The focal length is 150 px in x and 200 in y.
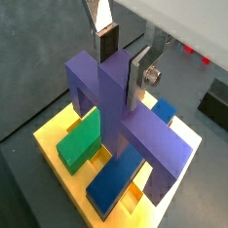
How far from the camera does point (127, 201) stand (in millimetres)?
260

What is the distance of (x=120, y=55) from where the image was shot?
5.96 inches

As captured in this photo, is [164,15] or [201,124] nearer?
[164,15]

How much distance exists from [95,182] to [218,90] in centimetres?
40.5

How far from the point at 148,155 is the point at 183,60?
0.466m

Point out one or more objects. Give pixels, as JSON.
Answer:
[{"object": "yellow board", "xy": [58, 137]}]

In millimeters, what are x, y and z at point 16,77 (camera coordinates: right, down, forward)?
(-217, -61, 330)

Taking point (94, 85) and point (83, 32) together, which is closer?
point (94, 85)

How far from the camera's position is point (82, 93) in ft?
0.717

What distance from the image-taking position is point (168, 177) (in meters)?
0.140

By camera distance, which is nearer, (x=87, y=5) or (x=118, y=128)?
(x=87, y=5)

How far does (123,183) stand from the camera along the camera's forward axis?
21.5 cm

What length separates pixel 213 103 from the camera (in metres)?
0.384

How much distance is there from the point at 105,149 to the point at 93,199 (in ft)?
0.275

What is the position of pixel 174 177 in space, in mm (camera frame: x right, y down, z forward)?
(53, 42, 134)

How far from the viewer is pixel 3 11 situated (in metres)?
0.317

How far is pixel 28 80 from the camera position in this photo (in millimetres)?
345

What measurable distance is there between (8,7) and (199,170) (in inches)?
19.21
